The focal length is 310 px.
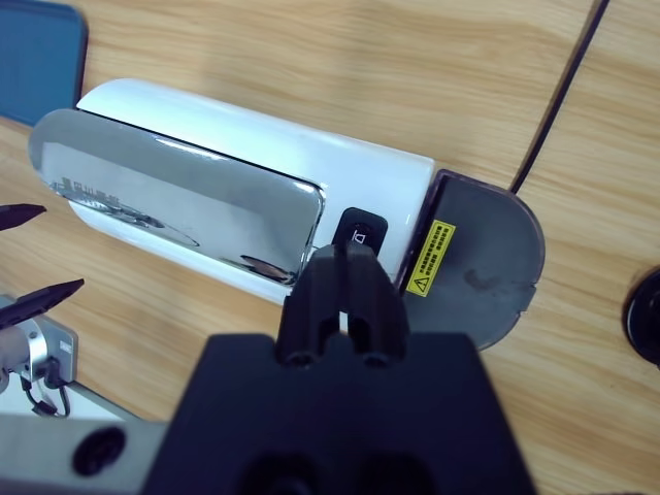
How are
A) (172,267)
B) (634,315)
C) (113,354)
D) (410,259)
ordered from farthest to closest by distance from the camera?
(113,354) → (172,267) → (634,315) → (410,259)

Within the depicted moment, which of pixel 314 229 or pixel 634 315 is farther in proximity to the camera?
pixel 634 315

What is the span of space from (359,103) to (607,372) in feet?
1.277

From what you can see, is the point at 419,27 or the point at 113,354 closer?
the point at 419,27

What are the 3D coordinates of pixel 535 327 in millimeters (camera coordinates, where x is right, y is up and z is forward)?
(212, -70, 328)

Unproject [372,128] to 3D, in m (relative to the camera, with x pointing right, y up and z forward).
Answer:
(0.037, 0.143, 0.327)

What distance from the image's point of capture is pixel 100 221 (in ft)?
0.570

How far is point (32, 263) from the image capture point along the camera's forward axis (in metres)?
0.494

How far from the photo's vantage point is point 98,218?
0.173 m

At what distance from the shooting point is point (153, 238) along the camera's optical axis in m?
0.165

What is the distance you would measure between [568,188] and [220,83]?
39.2 cm

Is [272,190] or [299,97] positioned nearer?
[272,190]

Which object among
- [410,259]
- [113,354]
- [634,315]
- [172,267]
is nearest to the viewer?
[410,259]

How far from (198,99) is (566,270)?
354mm

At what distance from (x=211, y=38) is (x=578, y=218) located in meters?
0.439

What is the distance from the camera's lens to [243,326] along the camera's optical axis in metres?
0.416

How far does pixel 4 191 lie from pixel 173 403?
0.443m

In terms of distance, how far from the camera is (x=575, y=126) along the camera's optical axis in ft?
0.929

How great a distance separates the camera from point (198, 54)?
0.356m

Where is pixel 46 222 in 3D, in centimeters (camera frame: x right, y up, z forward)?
(-45.4, 6.3, 46.8)

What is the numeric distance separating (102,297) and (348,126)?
44.6 cm

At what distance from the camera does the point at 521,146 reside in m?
0.297

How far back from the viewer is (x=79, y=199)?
16.6 cm
